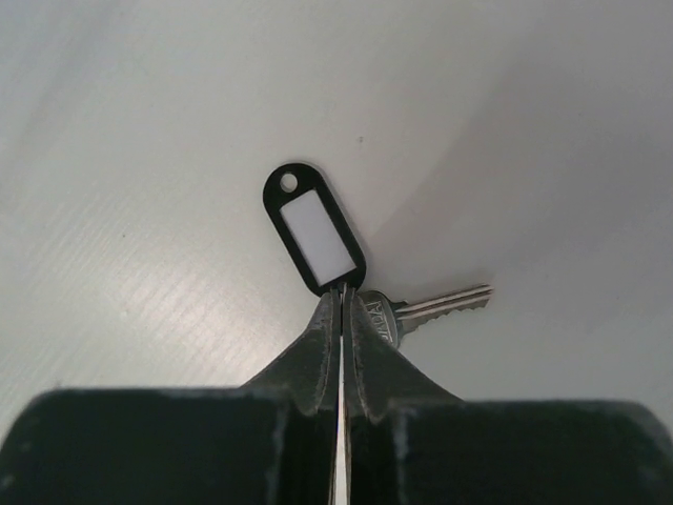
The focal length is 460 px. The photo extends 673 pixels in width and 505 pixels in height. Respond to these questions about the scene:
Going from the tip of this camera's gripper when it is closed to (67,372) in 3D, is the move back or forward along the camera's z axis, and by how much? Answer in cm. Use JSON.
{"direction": "forward", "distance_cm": 2.4}

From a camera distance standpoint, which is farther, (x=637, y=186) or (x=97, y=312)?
(x=97, y=312)

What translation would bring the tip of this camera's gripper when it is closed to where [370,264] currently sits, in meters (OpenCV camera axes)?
(0.010, -0.013, 0.007)

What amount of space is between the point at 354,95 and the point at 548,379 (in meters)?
0.12

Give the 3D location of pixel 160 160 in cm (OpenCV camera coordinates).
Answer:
(-6.1, -3.2, 15.9)

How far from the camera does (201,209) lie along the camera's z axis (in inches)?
6.28

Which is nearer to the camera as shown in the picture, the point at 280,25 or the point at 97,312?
the point at 280,25

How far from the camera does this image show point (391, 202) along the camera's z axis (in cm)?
15.3

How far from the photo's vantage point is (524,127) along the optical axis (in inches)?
5.72

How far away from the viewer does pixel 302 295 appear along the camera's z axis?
0.16 m

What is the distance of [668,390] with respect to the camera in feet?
0.50

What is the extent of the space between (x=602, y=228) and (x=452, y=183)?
0.05 metres

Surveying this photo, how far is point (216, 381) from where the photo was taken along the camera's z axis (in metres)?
0.17

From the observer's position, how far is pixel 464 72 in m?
0.14

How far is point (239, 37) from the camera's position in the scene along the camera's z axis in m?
0.15

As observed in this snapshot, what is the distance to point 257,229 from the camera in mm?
159

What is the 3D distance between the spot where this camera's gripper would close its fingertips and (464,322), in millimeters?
44

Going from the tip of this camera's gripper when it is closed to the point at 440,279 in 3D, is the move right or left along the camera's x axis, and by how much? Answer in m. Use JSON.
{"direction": "right", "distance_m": 0.034}

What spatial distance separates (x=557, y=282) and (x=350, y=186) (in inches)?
3.03

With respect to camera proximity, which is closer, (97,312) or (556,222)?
(556,222)

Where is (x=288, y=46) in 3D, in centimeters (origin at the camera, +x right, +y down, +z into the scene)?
(-1.6, -6.8, 14.9)

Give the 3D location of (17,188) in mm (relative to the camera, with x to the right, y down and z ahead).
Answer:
(-115, -23, 165)

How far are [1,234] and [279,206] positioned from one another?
10.5 cm

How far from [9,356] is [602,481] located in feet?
0.67

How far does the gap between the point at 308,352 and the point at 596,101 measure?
12.2 cm
